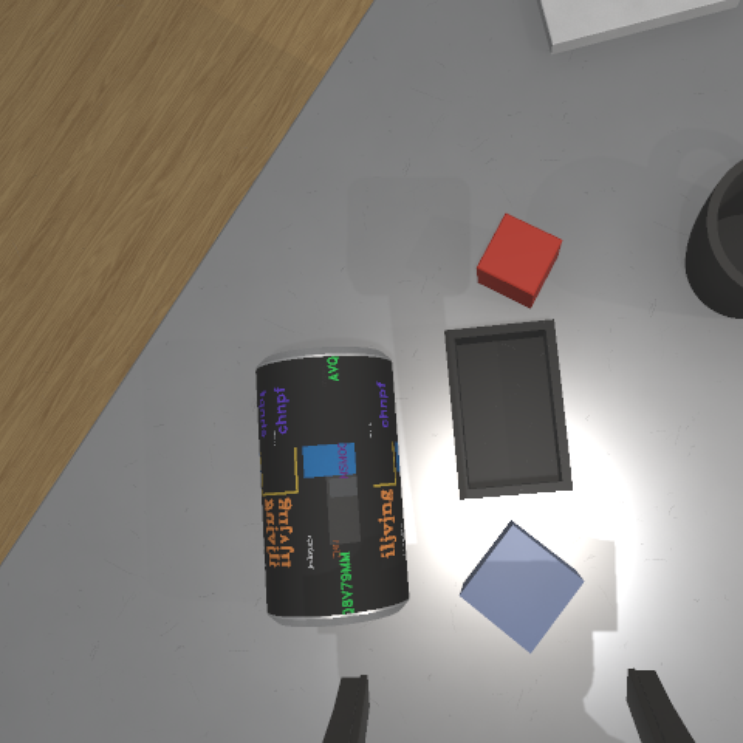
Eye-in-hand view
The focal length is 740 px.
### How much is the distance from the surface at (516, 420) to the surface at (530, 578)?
Approx. 8 cm

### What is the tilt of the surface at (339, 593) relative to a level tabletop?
Approx. 14 deg

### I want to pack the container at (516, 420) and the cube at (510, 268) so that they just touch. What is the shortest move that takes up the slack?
Approx. 1 cm

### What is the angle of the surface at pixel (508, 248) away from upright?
Approx. 90 deg

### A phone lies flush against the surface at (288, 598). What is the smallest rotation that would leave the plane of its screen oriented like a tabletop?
Approx. 29 deg

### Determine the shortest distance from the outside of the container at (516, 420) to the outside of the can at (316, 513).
Approx. 3 cm

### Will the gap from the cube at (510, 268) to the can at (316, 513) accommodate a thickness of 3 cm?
Yep

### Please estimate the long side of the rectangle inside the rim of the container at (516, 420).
Approx. 7 cm

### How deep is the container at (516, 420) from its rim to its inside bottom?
Approx. 2 cm

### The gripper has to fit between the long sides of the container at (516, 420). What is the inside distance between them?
Approx. 5 cm

